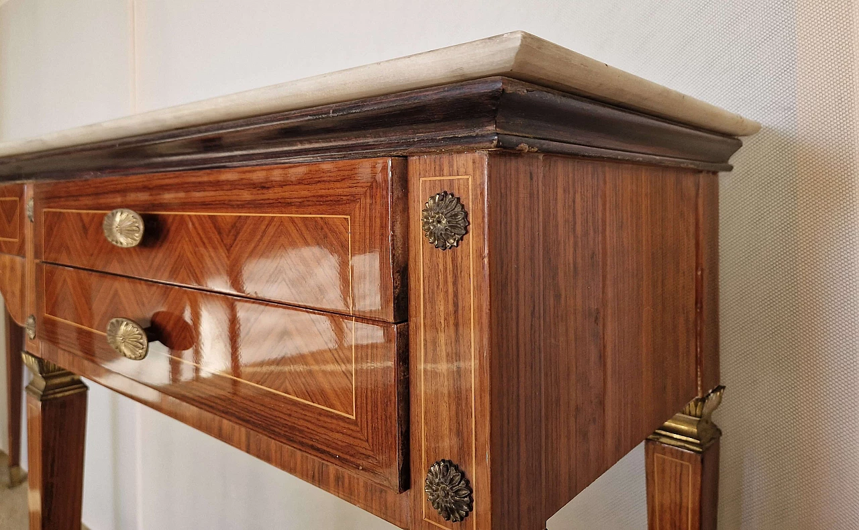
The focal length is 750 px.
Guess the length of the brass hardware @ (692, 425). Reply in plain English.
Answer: 0.075 meters or so.
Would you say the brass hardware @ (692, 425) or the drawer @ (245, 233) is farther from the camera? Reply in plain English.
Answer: I'd go with the brass hardware.
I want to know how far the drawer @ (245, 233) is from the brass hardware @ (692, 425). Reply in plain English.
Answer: 0.449 meters or so.
